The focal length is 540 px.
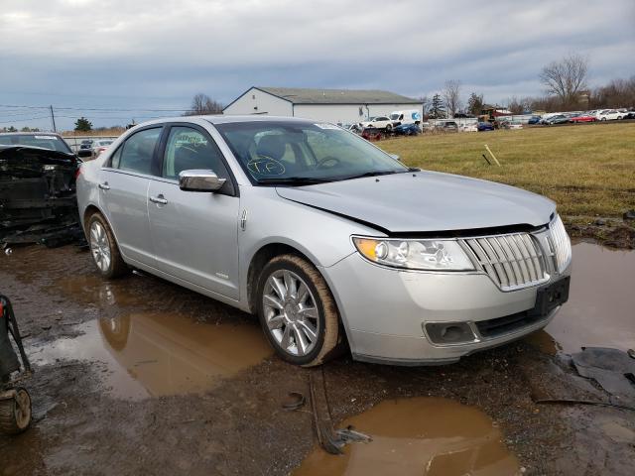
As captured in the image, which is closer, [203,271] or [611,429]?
[611,429]

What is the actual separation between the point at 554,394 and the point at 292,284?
1.67 meters

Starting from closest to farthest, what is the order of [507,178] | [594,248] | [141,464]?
[141,464]
[594,248]
[507,178]

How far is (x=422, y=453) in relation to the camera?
267 cm

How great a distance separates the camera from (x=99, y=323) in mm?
4664

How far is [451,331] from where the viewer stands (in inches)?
118

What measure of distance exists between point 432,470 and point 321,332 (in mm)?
1040

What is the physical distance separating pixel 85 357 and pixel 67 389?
1.65ft

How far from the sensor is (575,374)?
11.0ft

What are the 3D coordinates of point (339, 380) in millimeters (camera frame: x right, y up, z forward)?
(140, -890, 3408)

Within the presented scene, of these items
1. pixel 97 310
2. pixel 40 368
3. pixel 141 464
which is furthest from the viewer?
pixel 97 310

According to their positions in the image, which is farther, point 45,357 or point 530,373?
point 45,357

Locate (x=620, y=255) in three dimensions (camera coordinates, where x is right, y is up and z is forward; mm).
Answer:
(3255, -186, 5852)

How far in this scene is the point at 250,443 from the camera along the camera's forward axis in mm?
2785

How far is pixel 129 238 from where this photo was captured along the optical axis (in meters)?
5.16

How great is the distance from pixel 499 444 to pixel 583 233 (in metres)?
4.77

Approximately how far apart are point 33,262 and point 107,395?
4.48 meters

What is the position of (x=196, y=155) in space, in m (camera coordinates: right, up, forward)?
(-0.98, 0.67, 4.41)

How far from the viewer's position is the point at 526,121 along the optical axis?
72875mm

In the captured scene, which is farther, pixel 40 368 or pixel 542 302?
pixel 40 368

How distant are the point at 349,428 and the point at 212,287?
5.57 ft

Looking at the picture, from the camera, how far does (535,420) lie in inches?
113

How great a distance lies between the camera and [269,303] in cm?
367
